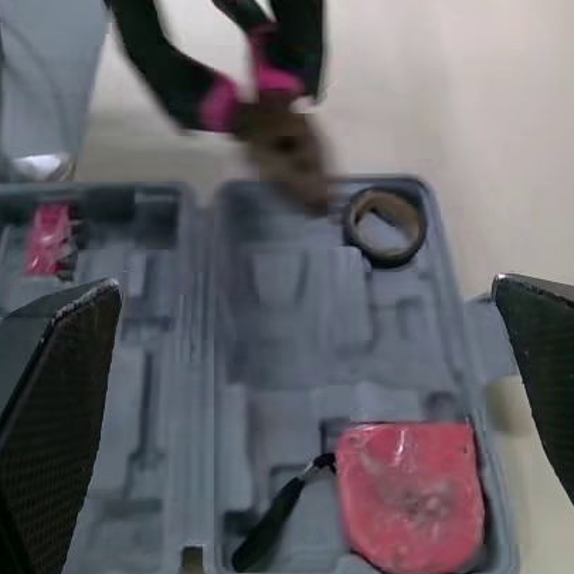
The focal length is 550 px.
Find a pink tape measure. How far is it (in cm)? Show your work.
Position in the image: (408, 496)
Endpoints: (358, 425), (358, 554)
Apparent span = 554 - 425 = 129 px
Actual span ≈ 4.9 cm
Distance from the camera = focal length * actual span / apparent span = 550 * 4.9 / 129 = 20.9 cm
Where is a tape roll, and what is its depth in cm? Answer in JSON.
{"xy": [387, 226], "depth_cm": 29.9}
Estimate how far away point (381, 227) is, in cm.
29.9
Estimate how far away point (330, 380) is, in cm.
25.8
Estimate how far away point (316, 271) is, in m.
0.29
